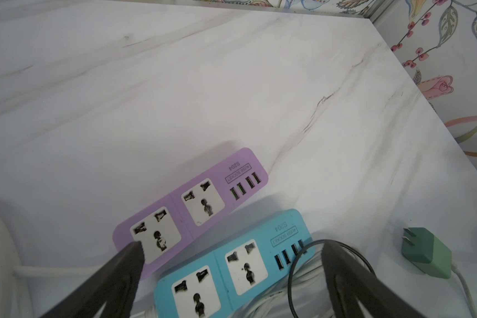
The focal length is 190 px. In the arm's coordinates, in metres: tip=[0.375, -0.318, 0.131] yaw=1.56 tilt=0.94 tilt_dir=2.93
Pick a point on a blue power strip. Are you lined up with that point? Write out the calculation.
Blue power strip: at (286, 224)
Spot straight below the gripper: (204, 248)
Gap right in the image ≈ 0.082 m
Gap up in the image ≈ 0.021 m
Image right, in the arm's axes = (cos(yaw), sin(yaw)) = (cos(1.56), sin(1.56)) = (0.011, 1.000)
Image up, in the arm's axes = (-sin(yaw), cos(yaw)) = (-1.000, 0.011)
Move = gap right × image right + gap up × image up = 0.082 × (0.011, 1.000) + 0.021 × (-1.000, 0.011) = (-0.020, 0.082) m
Goal = tip + move = (0.375, -0.318) + (-0.020, 0.082) = (0.355, -0.236) m
Distance to move = √((-0.020)² + 0.082²) = 0.084 m
Lined up (within 0.02 m)? 0.084 ≥ 0.02, so no
